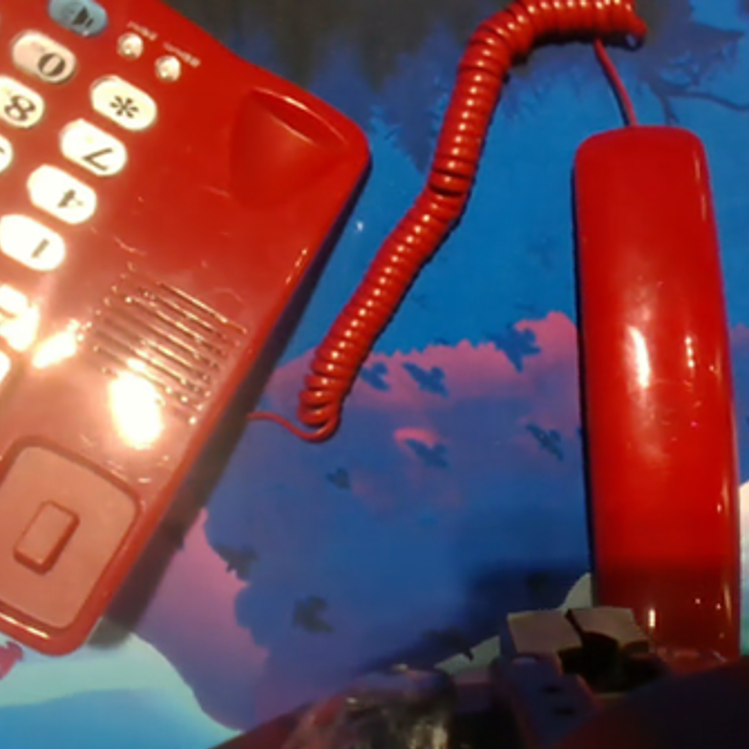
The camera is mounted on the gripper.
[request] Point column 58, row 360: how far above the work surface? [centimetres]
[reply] 4.6 cm.
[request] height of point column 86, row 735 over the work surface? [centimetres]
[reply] 0.0 cm.
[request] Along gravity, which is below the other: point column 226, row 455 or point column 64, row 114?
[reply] Point column 226, row 455.
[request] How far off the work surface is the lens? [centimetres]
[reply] 37.3 cm.
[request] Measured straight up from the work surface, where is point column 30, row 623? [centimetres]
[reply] 5.0 cm.
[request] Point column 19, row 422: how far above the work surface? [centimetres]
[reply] 4.9 cm.
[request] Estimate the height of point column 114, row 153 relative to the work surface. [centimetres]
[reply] 3.6 cm.
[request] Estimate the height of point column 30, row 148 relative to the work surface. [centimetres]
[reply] 4.0 cm.
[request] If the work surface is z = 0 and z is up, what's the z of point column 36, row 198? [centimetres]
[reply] 4.3 cm.
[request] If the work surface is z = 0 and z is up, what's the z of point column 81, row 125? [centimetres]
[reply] 3.7 cm.
